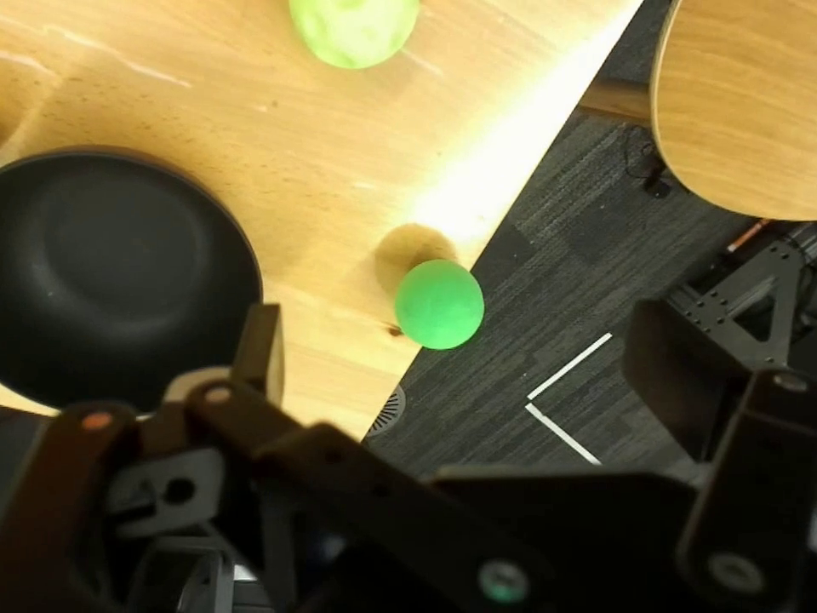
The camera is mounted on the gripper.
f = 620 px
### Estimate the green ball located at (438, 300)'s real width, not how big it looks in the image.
0.061 m or so.

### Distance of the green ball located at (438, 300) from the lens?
About 0.414 m from the camera.

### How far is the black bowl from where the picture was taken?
That's 0.408 m.

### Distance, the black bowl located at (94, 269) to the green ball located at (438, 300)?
It's about 0.227 m.

